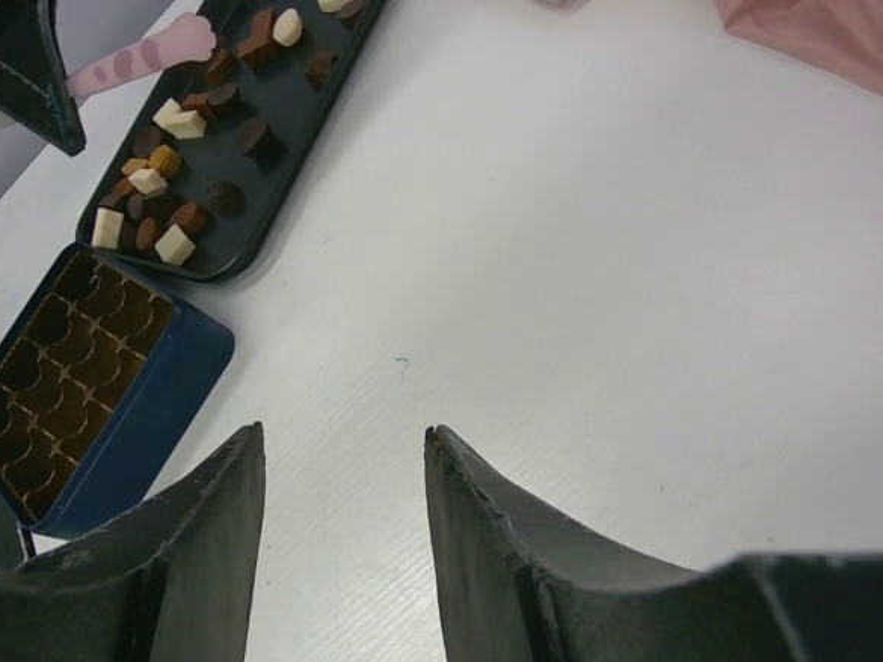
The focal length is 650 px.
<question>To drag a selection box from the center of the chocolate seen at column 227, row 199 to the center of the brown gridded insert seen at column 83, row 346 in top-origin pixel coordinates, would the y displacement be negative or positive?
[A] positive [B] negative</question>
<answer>A</answer>
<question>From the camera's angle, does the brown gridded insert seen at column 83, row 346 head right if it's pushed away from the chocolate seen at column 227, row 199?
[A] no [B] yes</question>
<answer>A</answer>
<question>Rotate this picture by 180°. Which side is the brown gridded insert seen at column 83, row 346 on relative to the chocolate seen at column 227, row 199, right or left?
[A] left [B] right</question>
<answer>B</answer>
